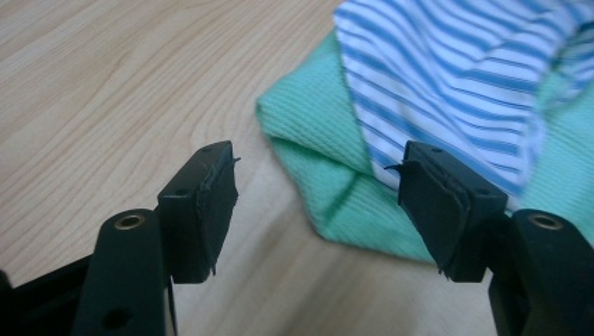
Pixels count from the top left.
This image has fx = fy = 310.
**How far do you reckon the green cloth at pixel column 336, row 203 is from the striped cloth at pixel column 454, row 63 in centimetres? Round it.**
about 8 cm

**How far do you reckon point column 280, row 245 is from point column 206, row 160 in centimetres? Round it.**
about 5 cm

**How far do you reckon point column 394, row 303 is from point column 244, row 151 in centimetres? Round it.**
about 9 cm

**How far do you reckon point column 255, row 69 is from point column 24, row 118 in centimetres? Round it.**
about 12 cm

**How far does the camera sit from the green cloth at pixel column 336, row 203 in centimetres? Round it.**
about 12 cm

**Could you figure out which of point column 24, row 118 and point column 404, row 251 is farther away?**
point column 24, row 118

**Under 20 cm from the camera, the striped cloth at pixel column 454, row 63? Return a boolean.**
true

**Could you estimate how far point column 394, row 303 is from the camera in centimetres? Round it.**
about 11 cm

